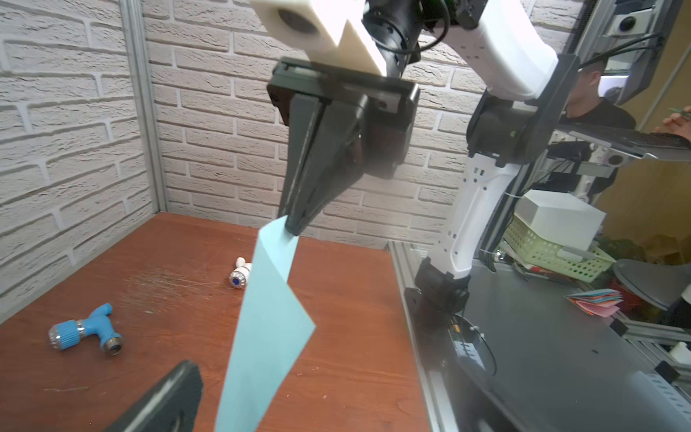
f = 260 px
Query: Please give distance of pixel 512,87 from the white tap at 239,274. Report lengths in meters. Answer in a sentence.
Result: Going straight from pixel 512,87 to the white tap at 239,274 covers 0.549 meters.
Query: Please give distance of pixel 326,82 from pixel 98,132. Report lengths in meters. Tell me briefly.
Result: Going straight from pixel 326,82 to pixel 98,132 covers 0.672 meters.
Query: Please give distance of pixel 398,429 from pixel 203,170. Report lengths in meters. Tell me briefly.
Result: Going straight from pixel 398,429 to pixel 203,170 covers 0.736 meters.
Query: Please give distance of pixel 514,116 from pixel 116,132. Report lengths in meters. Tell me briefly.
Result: Going straight from pixel 514,116 to pixel 116,132 covers 0.822 meters.
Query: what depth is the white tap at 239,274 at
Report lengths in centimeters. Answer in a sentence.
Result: The estimated depth of the white tap at 239,274 from the camera is 55.0 centimeters.
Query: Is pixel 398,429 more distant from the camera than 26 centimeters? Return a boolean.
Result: True
